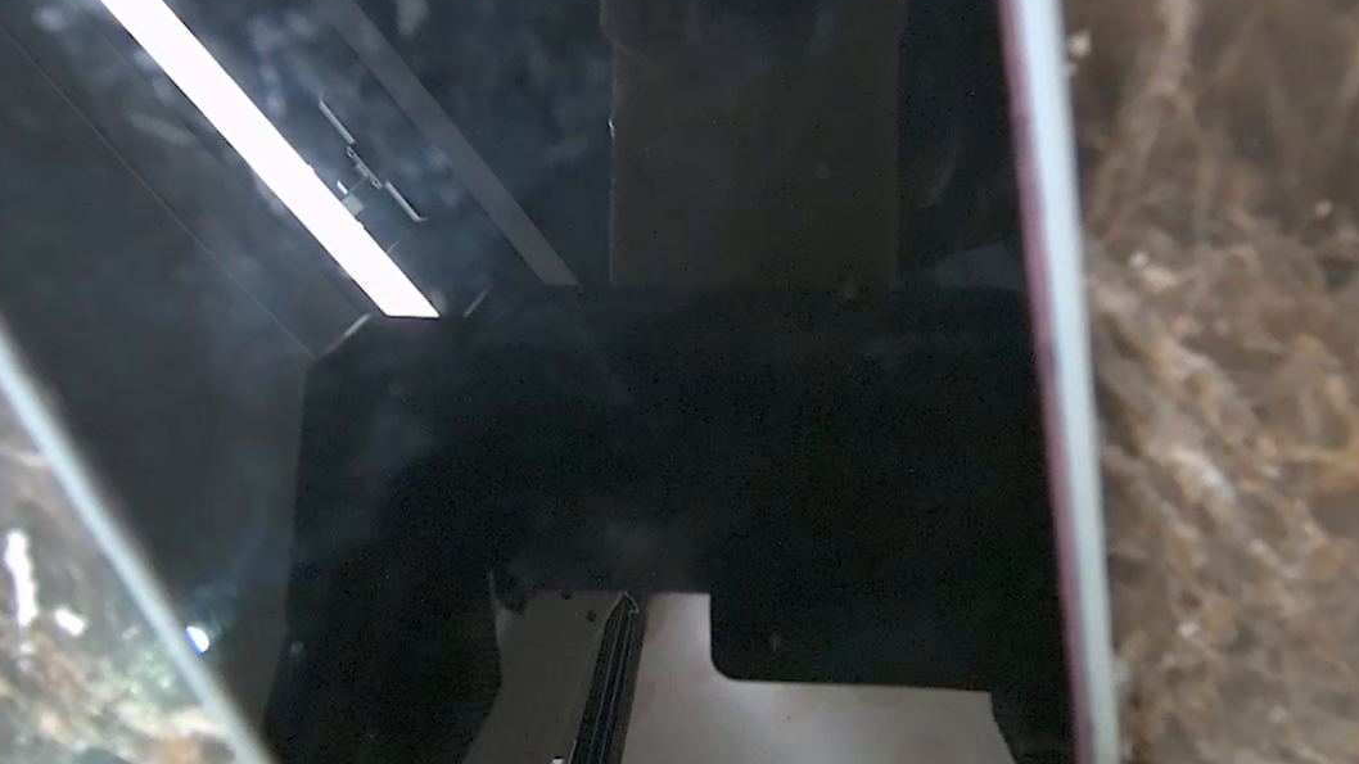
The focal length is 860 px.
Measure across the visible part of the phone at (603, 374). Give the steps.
True size ≈ 9.1 cm
Opposite edges: (23, 419), (1087, 338)
Size in pixels = √((1087 - 23)² + (419 - 338)²) = 1067 px
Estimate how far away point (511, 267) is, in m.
0.07
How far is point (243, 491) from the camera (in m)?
0.07
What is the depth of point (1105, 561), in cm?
8.1
